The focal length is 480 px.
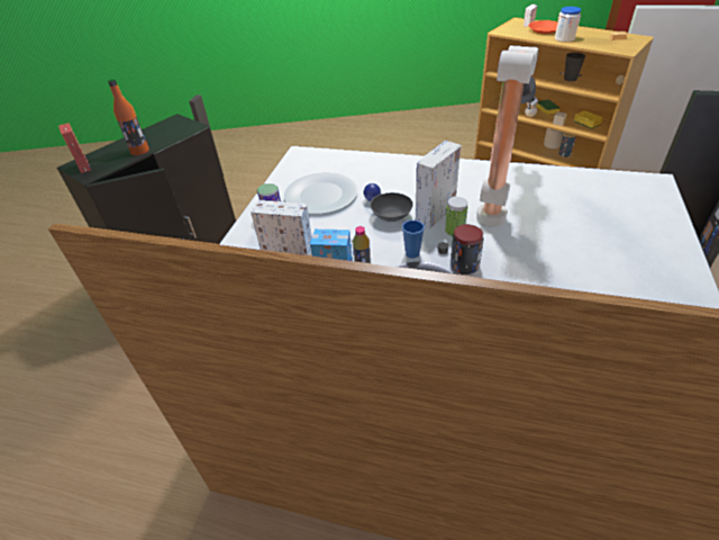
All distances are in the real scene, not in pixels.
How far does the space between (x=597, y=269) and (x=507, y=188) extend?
35.4cm

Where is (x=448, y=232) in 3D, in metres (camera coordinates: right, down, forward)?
(0.285, -0.120, 1.532)

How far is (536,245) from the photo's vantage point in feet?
4.866

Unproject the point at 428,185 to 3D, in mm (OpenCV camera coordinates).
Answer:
(211, -259, 1469)

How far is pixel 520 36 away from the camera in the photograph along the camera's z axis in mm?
2313

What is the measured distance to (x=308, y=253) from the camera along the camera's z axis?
143.7 centimetres

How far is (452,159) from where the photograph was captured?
1500 mm

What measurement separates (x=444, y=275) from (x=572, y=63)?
2.012 m

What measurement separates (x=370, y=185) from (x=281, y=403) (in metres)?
0.825

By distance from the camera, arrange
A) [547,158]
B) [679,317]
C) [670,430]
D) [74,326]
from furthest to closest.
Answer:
[547,158] > [74,326] > [670,430] > [679,317]

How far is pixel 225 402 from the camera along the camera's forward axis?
125.9 cm

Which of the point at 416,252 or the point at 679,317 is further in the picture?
the point at 416,252

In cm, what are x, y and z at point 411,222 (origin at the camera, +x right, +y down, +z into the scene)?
(15.7, -14.4, 144.6)

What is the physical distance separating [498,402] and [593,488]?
0.362m

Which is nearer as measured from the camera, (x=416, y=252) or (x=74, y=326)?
(x=416, y=252)

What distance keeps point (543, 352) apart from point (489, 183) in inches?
31.17

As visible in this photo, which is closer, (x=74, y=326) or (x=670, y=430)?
(x=670, y=430)

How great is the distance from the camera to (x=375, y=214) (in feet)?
5.200

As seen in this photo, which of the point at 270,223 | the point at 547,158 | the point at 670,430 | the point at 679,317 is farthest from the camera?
the point at 547,158

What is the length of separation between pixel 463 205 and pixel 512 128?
25.6 cm

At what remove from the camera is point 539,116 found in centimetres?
253.0

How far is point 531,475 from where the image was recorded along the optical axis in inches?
43.69

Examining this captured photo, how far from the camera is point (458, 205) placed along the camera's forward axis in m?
1.465
